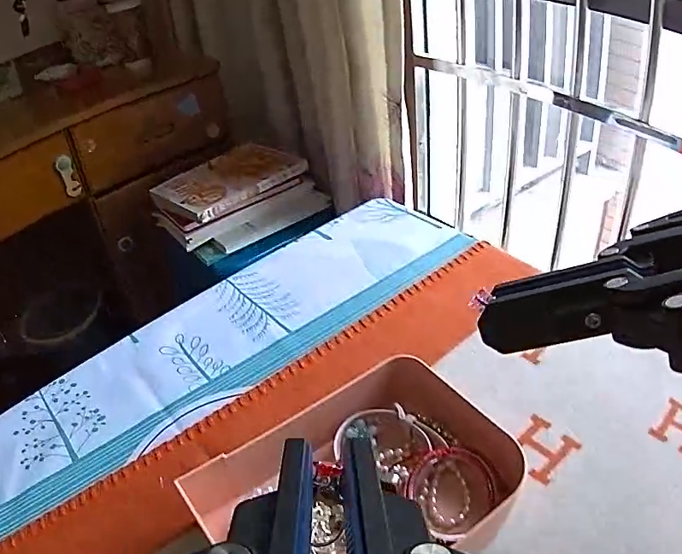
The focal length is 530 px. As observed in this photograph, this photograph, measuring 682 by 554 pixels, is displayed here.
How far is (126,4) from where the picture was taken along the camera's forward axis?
101.7cm

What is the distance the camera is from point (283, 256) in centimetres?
54.3

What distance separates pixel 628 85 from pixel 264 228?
2.134ft

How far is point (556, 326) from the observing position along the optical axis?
15.5cm

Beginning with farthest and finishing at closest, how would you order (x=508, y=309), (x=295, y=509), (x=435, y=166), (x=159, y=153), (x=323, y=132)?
(x=435, y=166)
(x=159, y=153)
(x=323, y=132)
(x=508, y=309)
(x=295, y=509)

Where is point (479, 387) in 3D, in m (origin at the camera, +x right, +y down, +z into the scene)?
(0.106, 0.082, 0.383)

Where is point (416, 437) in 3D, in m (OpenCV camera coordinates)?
(0.050, 0.104, 0.330)

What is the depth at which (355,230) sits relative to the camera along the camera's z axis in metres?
0.567

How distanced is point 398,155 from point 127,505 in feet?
2.090

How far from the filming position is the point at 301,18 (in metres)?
0.759

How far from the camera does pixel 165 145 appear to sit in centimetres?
103.4

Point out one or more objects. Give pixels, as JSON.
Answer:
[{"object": "barred window", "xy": [620, 26]}, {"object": "small red-stoned ring", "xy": [326, 472]}]

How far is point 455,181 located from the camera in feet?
3.446

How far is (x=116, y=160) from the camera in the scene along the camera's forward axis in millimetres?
977

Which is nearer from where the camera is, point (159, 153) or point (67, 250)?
point (159, 153)

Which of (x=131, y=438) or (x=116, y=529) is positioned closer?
(x=116, y=529)

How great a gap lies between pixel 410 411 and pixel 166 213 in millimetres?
695

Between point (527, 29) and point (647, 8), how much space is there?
22.1 centimetres
